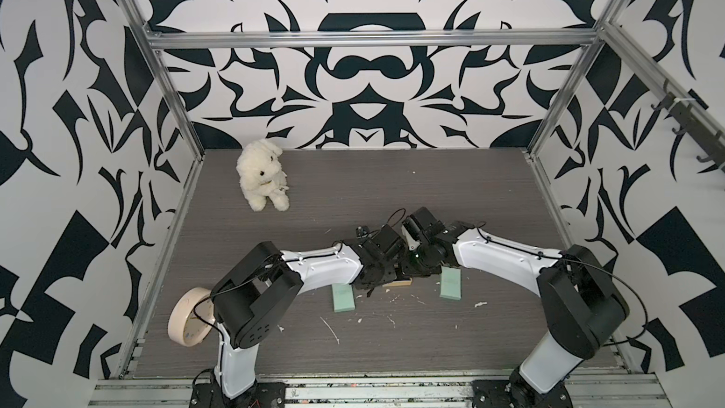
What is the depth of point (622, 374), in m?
0.817
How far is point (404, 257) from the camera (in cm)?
82.4
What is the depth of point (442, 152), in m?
1.260
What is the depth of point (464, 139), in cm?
124.2
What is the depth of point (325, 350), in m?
0.827
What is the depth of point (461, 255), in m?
0.637
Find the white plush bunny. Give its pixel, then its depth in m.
(261, 177), 0.941 m
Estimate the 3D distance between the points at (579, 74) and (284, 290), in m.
1.024
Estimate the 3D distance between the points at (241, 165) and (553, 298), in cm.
75.5
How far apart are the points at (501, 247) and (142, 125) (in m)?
0.939
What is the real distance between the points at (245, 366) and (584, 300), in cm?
52.8
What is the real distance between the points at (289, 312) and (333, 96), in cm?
75.8
